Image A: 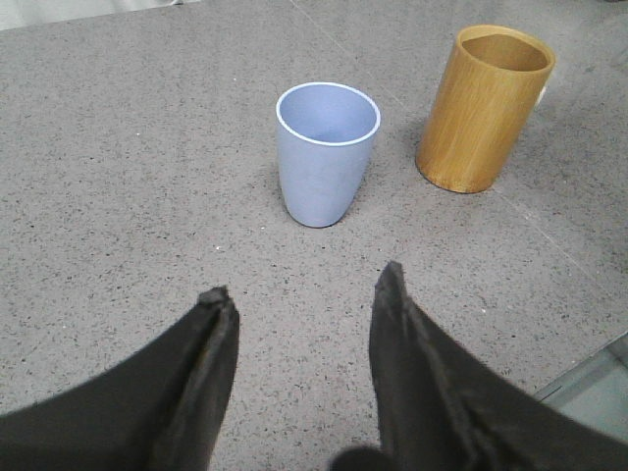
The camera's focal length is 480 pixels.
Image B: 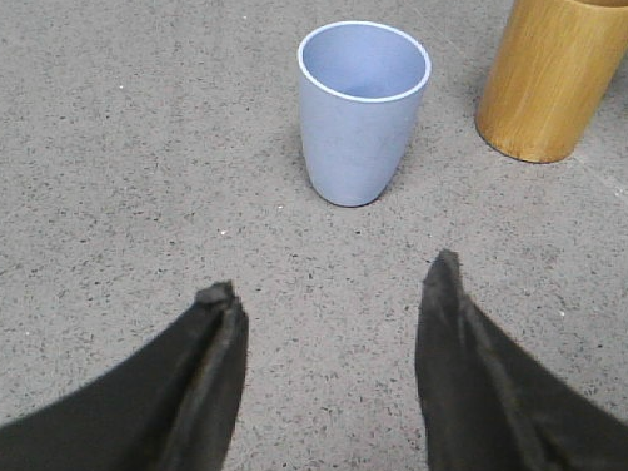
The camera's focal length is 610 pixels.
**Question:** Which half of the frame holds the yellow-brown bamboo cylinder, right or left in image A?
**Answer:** right

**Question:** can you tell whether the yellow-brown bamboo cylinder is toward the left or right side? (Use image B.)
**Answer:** right

